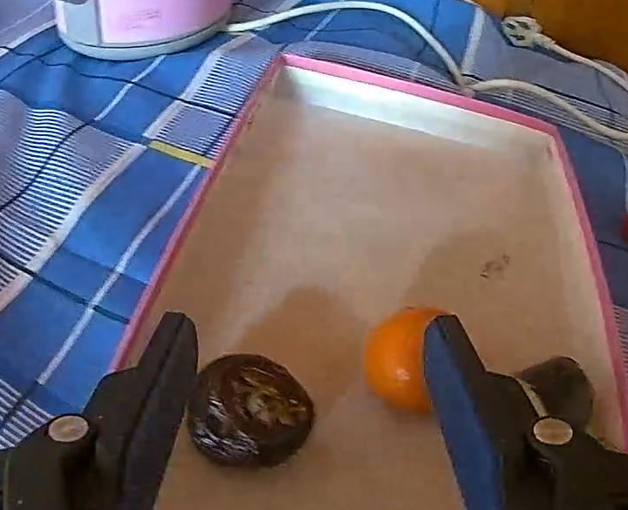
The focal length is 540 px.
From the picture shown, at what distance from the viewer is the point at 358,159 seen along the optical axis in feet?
0.99

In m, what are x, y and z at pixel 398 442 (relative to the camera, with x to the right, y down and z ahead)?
(0.032, 0.072, 0.193)

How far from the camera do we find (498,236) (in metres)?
0.28

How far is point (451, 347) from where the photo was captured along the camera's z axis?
0.10m

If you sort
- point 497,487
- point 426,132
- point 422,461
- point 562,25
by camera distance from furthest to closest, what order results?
point 562,25, point 426,132, point 422,461, point 497,487

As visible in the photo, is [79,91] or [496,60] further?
[496,60]

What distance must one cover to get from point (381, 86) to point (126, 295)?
0.651ft

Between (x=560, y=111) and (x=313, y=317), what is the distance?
10.26 inches

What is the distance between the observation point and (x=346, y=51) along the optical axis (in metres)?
0.36

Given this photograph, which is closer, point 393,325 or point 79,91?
point 393,325

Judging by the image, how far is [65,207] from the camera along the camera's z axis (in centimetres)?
24.7

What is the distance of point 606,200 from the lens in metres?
0.32

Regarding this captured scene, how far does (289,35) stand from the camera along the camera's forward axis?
0.39 meters

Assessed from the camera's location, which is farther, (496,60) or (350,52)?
(496,60)

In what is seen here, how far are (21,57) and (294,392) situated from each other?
327mm

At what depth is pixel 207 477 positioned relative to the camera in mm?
172

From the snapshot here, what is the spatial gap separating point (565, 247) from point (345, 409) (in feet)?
0.50

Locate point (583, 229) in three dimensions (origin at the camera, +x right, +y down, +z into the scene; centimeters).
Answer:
(13.9, -1.0, 25.2)

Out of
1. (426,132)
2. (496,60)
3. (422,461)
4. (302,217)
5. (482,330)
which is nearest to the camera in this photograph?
(422,461)

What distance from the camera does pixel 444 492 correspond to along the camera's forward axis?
18.1 centimetres

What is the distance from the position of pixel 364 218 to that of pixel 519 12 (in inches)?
13.62

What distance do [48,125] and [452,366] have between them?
28.0 centimetres

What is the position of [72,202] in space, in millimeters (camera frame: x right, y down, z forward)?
(-121, -24, 250)
